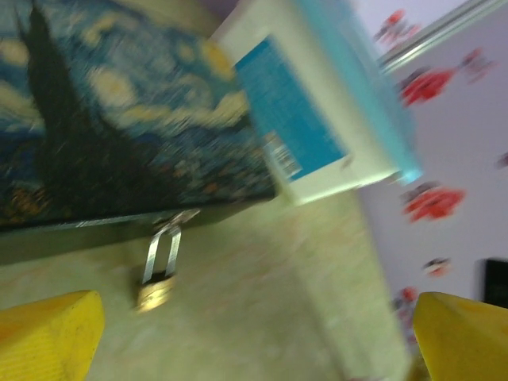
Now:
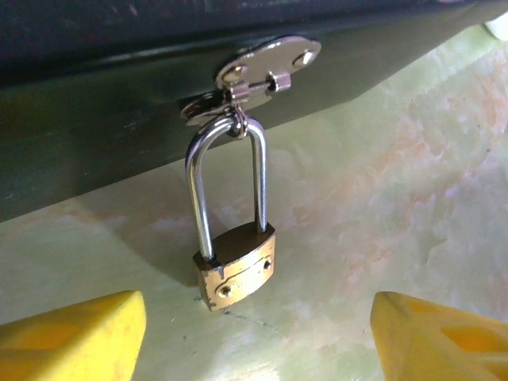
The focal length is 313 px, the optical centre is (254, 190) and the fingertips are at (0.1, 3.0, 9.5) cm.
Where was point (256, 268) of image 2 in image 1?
[164, 290]
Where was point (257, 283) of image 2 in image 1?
[161, 300]
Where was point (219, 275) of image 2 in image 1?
[147, 290]
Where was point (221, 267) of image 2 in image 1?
[149, 286]
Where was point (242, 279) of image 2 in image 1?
[156, 295]
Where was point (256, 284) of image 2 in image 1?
[161, 300]
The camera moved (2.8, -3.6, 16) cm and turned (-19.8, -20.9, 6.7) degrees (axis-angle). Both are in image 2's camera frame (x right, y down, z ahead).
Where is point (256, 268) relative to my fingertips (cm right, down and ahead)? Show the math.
Match in image 1: (164, 290)
Lens distortion: small
Without the rotation = (164, 290) rotated by (19.8, 20.9, -6.7) degrees = (288, 179)
Shift in y = 179 - 268 = -89 px
Pixels from centre = 179 - 190 = -11 px
Depth = (focal length * move down - pixels from centre * move ahead) / shift = (313 * (-3.6) - (-11) * 16) / (-89) = (-1126.8 - (-176)) / (-89) = -950.8 / (-89) = 10.7 cm
Right of the camera = (x - centre x) * depth / focal length = (256 - 254) * 10.7 / 313 = 0.1 cm
Down from the camera = (y - centre y) * depth / focal length = (268 - 190) * 10.7 / 313 = 2.7 cm
From the fingertips = (right, down, depth) - fingertips = (0.1, 2.7, 10.7) - (0.1, 3.0, 9.5) = (0.0, -0.3, 1.2) cm
Between the fingers? maybe
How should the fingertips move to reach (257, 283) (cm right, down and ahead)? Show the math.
Match in image 1: (161, 300)
Lens distortion: small
Without the rotation = (161, 300) rotated by (19.8, 20.9, -6.7) degrees = (287, 188)
Shift in y = 188 - 283 = -95 px
Pixels from centre = 188 - 190 = -2 px
Depth = (focal length * move down - pixels from centre * move ahead) / shift = (313 * (-3.6) - (-2) * 16) / (-95) = (-1126.8 - (-32)) / (-95) = -1094.8 / (-95) = 11.5 cm
Right of the camera = (x - centre x) * depth / focal length = (257 - 254) * 11.5 / 313 = 0.1 cm
Down from the camera = (y - centre y) * depth / focal length = (283 - 190) * 11.5 / 313 = 3.4 cm
From the fingertips = (right, down, depth) - fingertips = (0.1, 3.4, 11.5) - (0.1, 3.0, 9.5) = (0.0, 0.4, 2.0) cm
Between the fingers? no
